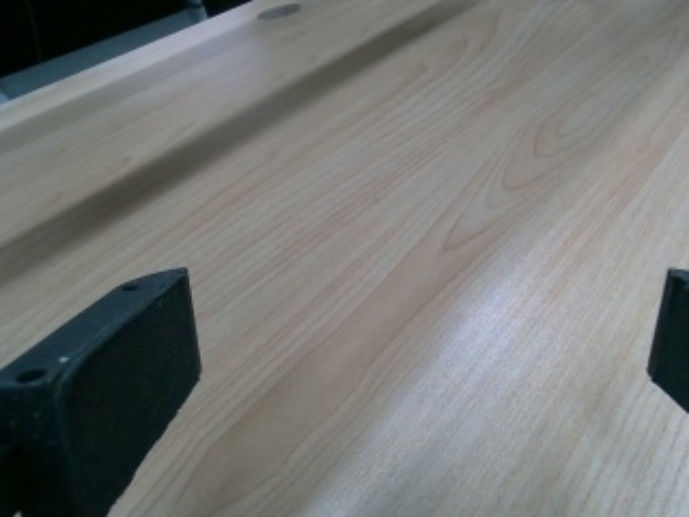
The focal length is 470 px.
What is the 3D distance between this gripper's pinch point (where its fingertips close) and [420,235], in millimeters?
78

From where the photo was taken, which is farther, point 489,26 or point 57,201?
point 489,26

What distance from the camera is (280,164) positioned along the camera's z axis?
0.253 meters

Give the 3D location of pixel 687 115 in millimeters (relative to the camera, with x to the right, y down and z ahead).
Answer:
(166, -69, 213)

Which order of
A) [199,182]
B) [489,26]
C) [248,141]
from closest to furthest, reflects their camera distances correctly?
[199,182] → [248,141] → [489,26]

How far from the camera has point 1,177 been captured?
312mm

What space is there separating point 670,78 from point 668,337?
0.230m

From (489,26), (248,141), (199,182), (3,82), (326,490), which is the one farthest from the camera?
(3,82)

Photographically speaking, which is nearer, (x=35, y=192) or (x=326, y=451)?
(x=326, y=451)

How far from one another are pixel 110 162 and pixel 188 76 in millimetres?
135

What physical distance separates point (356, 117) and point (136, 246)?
141 millimetres

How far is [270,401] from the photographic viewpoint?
145 mm

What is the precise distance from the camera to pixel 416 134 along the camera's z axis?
248mm

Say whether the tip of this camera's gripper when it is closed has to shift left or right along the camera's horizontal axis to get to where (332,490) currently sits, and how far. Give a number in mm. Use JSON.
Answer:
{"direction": "left", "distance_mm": 21}

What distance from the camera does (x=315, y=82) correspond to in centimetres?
33.1

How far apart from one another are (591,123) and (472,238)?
10.3cm

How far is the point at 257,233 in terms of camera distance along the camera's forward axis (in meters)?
0.211

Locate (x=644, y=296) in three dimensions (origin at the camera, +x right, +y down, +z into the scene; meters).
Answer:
(0.097, 0.012, 0.144)

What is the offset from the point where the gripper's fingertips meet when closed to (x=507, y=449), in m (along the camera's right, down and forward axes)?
(0.025, 0.043, 0.007)

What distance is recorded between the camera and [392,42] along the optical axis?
1.196 ft

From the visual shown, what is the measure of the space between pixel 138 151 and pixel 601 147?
265 mm

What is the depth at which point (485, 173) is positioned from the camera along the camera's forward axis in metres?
0.209

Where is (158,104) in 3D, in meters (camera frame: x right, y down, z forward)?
(-0.139, -0.116, 0.359)

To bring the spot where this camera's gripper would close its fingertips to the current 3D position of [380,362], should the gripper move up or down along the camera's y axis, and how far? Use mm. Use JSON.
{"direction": "down", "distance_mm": 26}

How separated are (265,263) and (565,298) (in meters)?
0.114

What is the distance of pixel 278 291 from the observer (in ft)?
0.589

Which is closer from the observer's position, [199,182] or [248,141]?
[199,182]
